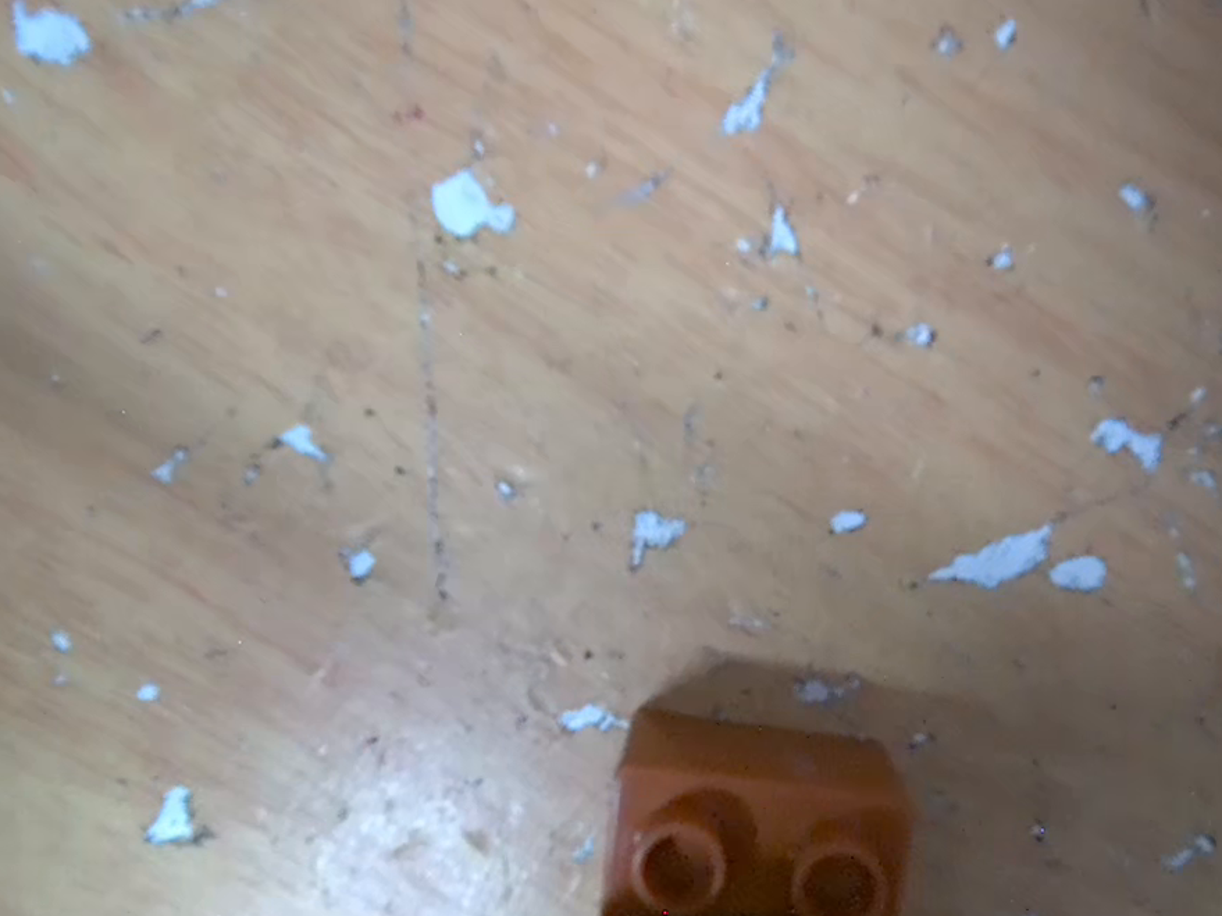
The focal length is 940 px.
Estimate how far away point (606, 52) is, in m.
0.11
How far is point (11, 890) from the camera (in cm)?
11.9
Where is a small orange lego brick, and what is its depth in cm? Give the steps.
Pixel: (761, 815)
Endpoints: (618, 818), (907, 859)
Apparent span = sqrt((907 - 618)**2 + (859 - 818)**2) = 292 px
True span ~ 2.9 cm
Depth = focal length * true span / apparent span = 940 * 2.9 / 292 = 9.3 cm
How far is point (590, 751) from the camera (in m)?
0.12
